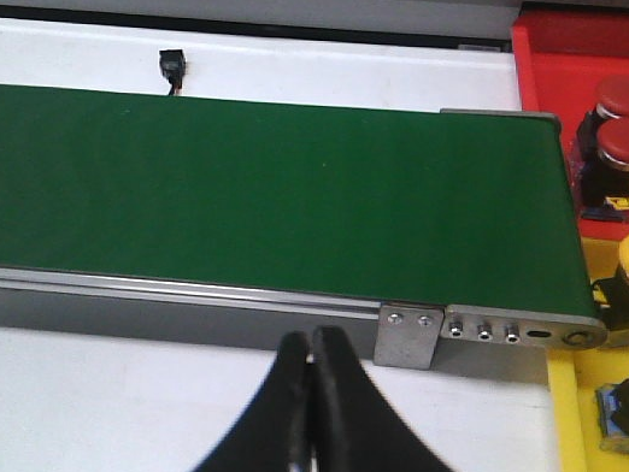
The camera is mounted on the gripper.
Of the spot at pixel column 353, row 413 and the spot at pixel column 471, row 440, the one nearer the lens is the spot at pixel column 353, row 413.
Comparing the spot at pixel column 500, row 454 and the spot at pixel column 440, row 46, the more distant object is the spot at pixel column 440, row 46.
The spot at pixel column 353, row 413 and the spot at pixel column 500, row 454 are 28.0 centimetres apart.
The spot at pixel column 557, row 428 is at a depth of 30.9 centimetres.
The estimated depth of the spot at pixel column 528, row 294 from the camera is 30.8 centimetres.
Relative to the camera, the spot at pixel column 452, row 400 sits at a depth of 34.7 centimetres.
